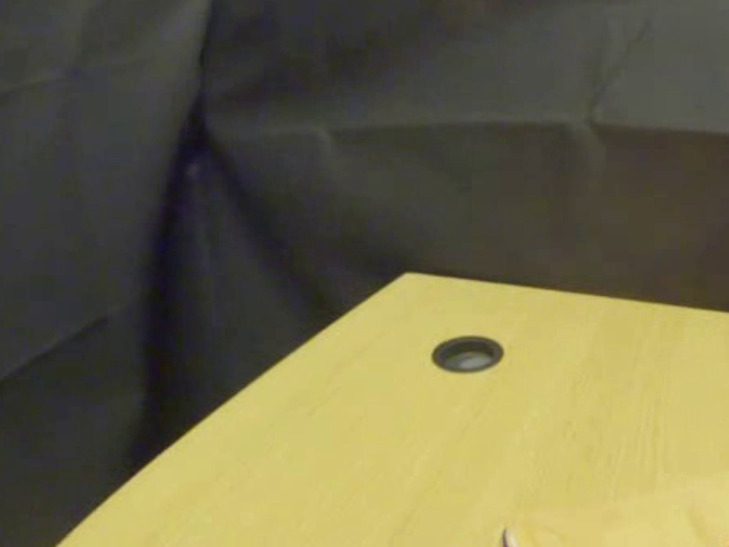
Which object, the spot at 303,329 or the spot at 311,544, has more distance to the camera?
the spot at 303,329
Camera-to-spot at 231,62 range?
73.2 cm
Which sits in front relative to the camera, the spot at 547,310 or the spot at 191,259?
the spot at 547,310
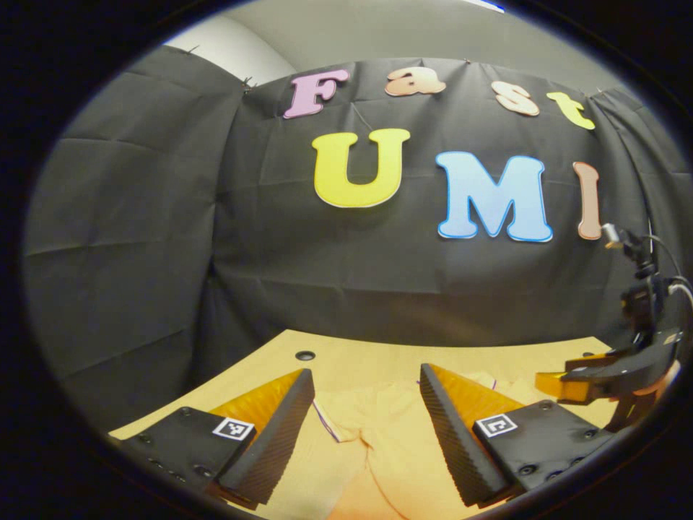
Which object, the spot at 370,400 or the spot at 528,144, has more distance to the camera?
the spot at 528,144
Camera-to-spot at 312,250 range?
78.8 cm
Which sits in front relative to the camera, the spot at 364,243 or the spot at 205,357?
the spot at 364,243
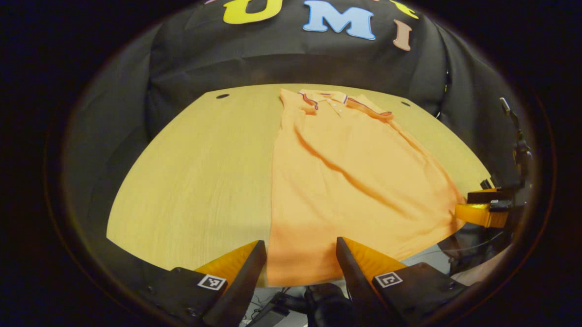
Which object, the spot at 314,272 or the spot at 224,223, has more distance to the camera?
the spot at 224,223
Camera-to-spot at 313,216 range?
18.1 cm
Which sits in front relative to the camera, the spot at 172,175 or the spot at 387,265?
the spot at 387,265
